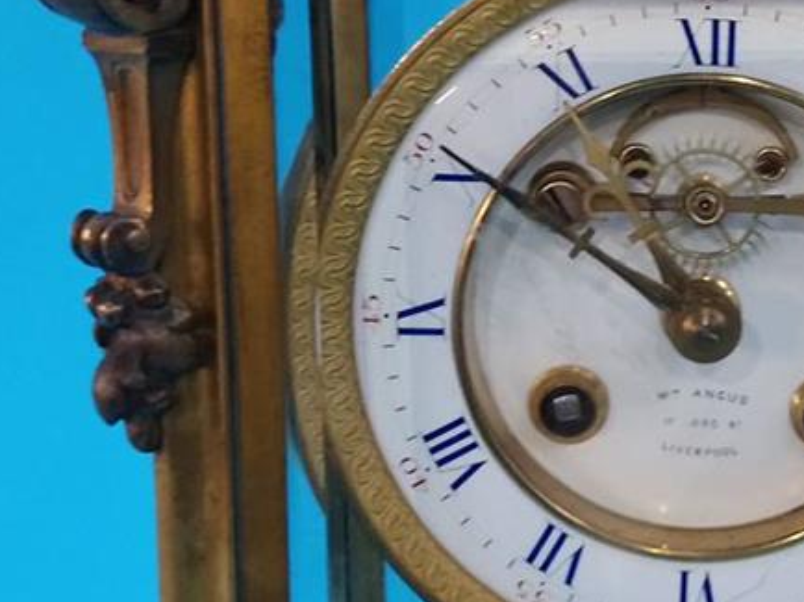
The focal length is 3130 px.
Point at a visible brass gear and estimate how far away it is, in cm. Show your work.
Location: (706, 204)
Edge pixels: (697, 137), (716, 269)
Apparent span = √((716 − 697)² + (269 − 137)²) = 133 px
True span ≈ 2.1 cm
Depth = focal length × true span ÷ apparent span = 3130 × 2.1 ÷ 133 = 49.4 cm
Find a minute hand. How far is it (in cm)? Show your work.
Location: (578, 239)
Edge pixels: (445, 150), (678, 308)
Apparent span = √((678 − 445)² + (308 − 150)²) = 282 px
True span ≈ 4.4 cm
Depth = focal length × true span ÷ apparent span = 3130 × 4.4 ÷ 282 = 48.8 cm
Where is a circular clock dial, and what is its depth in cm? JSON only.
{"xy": [695, 325], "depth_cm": 48.8}
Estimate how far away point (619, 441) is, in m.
0.494
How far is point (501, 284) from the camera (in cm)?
48.9
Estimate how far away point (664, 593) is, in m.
0.493
